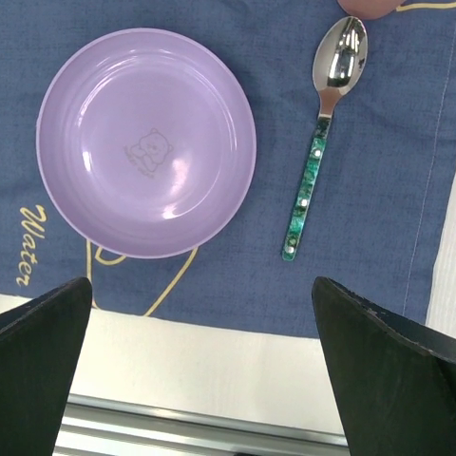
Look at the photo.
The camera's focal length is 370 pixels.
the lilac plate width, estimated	8 inches
